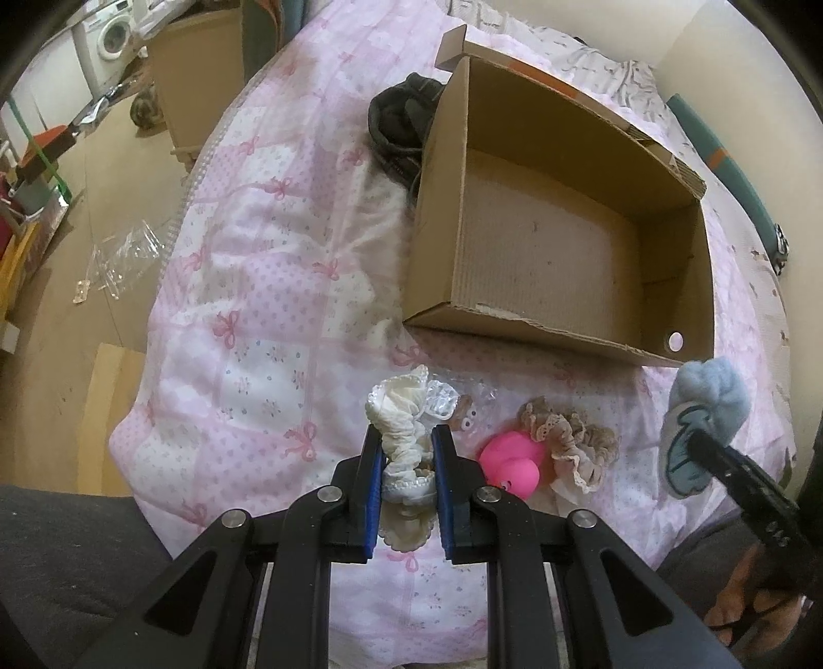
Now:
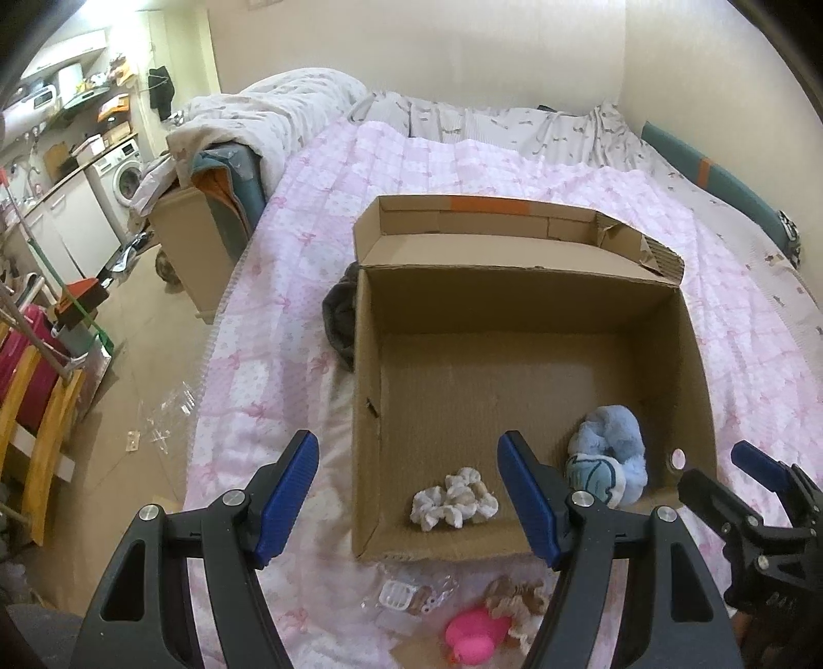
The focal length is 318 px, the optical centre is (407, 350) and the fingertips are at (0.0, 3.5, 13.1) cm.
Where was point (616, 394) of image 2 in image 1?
[626, 267]
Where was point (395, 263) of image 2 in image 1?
[498, 64]
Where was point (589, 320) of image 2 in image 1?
[618, 194]
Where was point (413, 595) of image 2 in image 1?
[457, 402]
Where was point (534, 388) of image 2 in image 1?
[565, 230]
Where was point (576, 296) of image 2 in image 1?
[622, 163]
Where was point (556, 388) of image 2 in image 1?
[582, 237]
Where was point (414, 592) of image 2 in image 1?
[457, 399]
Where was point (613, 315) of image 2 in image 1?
[637, 200]
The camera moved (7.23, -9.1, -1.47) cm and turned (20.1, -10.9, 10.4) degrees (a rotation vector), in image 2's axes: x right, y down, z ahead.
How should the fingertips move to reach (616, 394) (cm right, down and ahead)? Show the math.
Match in image 1: (626, 267)
Lens distortion: too large to triangulate
Depth by eye ≈ 27.6 cm
Right of the camera ≈ 21.7 cm
Down from the camera ≈ 4.6 cm
From the fingertips = (right, down, depth) - fingertips = (21.7, 4.6, 27.6) - (0.0, 3.5, 13.1) = (21.7, 1.1, 14.5) cm
Between the fingers? no
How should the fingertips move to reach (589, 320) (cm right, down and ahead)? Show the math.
Match in image 1: (618, 194)
Lens distortion: too large to triangulate
Depth by eye ≈ 27.4 cm
Right of the camera ≈ 17.8 cm
Down from the camera ≈ -2.9 cm
From the fingertips = (right, down, depth) - fingertips = (17.8, -2.9, 27.4) - (0.0, 3.5, 13.1) = (17.8, -6.4, 14.3) cm
Between the fingers? no
